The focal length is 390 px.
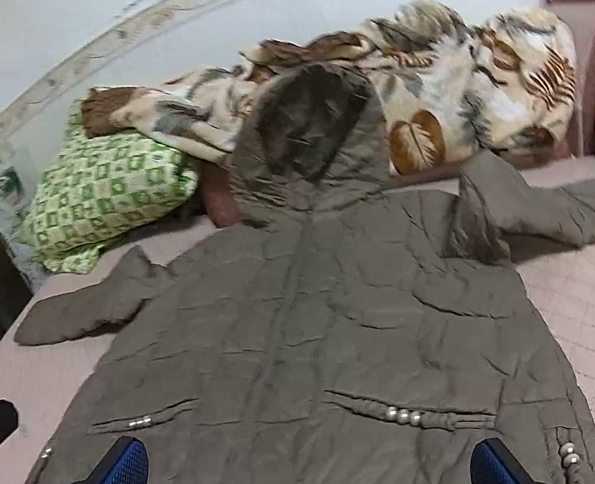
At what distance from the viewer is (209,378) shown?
36.2 cm

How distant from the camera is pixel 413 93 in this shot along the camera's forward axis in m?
0.70

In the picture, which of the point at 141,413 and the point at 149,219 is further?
the point at 149,219

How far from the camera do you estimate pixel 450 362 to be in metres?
0.29

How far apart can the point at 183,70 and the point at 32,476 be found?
1005 mm

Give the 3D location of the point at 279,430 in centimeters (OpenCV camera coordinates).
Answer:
(-1.5, 14.6, 28.1)

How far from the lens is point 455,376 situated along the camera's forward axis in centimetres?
27.4

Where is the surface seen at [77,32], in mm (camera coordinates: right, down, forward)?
(-655, -678, 942)

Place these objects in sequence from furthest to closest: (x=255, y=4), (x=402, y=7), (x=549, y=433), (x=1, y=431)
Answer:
1. (x=255, y=4)
2. (x=402, y=7)
3. (x=549, y=433)
4. (x=1, y=431)

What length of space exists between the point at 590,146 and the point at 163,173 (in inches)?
35.11

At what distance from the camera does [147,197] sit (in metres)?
0.76

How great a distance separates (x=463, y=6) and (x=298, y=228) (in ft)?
2.55

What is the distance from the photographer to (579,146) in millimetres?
678

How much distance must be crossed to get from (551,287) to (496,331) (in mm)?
140

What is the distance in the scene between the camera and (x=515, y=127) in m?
0.63

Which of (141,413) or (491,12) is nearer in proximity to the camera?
(141,413)

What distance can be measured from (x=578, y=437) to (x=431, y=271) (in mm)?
257

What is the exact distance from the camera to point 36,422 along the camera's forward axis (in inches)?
16.50

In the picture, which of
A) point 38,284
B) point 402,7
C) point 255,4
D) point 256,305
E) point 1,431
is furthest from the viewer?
point 38,284

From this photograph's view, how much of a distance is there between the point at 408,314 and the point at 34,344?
2.294 feet

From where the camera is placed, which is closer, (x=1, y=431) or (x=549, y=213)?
(x=1, y=431)

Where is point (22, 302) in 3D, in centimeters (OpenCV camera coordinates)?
(-98.2, 15.7, 114.0)

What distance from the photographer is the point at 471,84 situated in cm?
66.4
